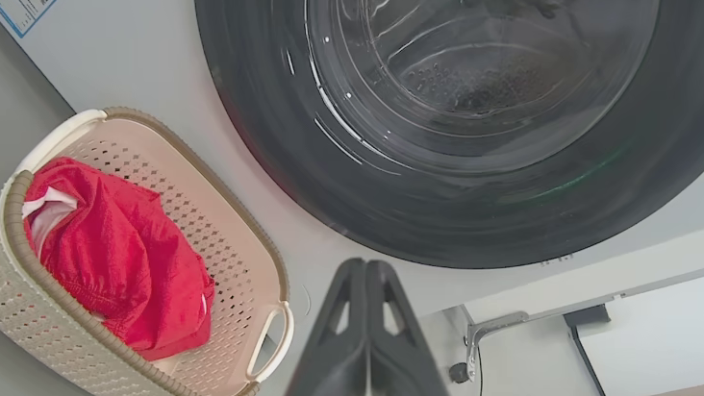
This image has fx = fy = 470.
Between the door seen at (x=243, y=45) and the basket seen at (x=31, y=316), the distance is 28.8 cm.
The clothes seen at (x=119, y=257) are at a depth of 43.1 cm.
Of the two, the basket seen at (x=31, y=316) and the door seen at (x=243, y=45), the farther is the door.
Along the camera's viewing axis, point (x=477, y=279) is 48.1 cm out.
Going straight from the clothes seen at (x=119, y=257) to point (x=485, y=260) covers 33.9 cm.
The picture puts point (x=378, y=222) at a depth of 46.4 cm.
From the lens, point (x=62, y=171) is about 39.3 cm away.
Measured in 3D, the distance from point (x=378, y=222) to point (x=477, y=279) is 12.2 cm.
